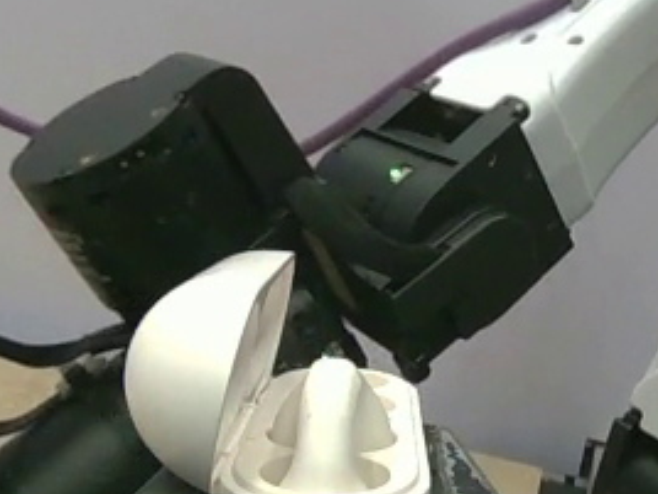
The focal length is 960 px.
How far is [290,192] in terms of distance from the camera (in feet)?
0.941

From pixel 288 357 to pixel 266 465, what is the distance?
7.14 inches

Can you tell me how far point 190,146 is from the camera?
0.262 meters

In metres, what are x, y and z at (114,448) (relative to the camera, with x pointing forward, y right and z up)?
(0.273, -0.061, -0.057)

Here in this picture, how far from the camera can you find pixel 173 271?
0.267 metres

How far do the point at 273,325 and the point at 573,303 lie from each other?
0.675 m

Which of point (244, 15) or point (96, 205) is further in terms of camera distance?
point (244, 15)

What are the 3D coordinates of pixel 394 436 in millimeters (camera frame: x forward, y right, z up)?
(115, 8, -23)

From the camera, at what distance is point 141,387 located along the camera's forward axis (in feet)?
0.354

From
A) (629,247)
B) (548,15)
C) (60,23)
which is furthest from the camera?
(60,23)

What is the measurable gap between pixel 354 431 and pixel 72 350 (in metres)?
0.199

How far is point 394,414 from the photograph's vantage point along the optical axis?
120 mm

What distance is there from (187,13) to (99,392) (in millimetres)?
581

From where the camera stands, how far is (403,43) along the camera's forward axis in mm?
765

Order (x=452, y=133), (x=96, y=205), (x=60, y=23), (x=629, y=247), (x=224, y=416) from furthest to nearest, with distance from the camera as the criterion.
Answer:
(x=60, y=23), (x=629, y=247), (x=452, y=133), (x=96, y=205), (x=224, y=416)

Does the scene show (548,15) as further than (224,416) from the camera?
Yes

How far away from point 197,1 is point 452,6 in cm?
21.5

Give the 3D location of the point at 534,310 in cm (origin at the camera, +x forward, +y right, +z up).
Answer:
(78.0, 16.9, -5.3)

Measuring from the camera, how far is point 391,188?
1.023ft

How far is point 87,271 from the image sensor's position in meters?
0.275

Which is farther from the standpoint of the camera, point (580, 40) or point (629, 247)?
point (629, 247)

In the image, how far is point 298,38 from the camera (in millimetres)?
790

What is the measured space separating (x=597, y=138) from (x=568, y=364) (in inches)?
18.89
